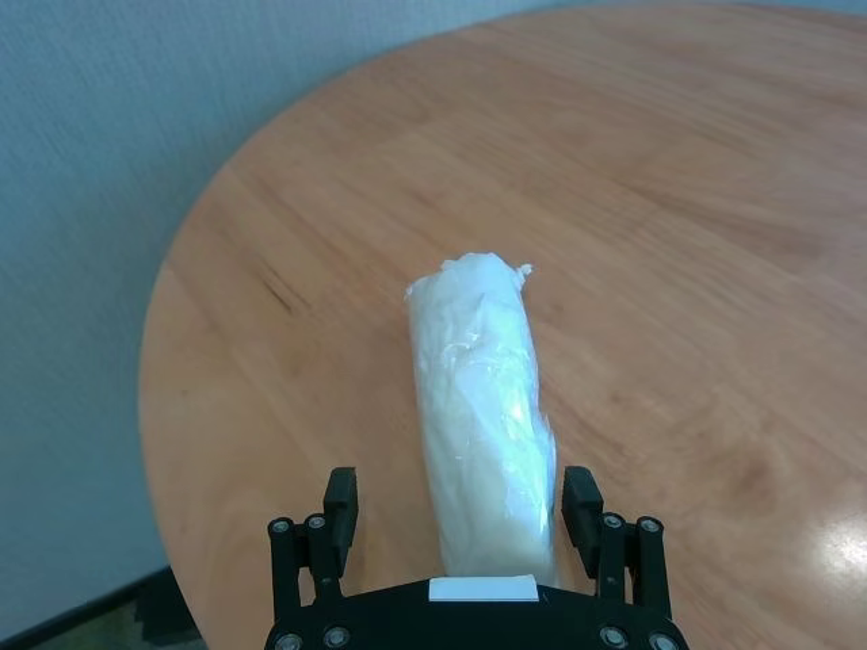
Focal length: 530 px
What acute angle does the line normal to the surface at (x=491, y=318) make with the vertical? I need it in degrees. about 8 degrees
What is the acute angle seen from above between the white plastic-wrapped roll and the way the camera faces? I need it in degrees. about 6 degrees
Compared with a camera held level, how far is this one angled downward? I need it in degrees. about 50 degrees
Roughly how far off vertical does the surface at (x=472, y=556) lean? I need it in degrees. about 51 degrees
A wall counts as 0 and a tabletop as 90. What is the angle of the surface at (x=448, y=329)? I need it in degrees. about 75 degrees
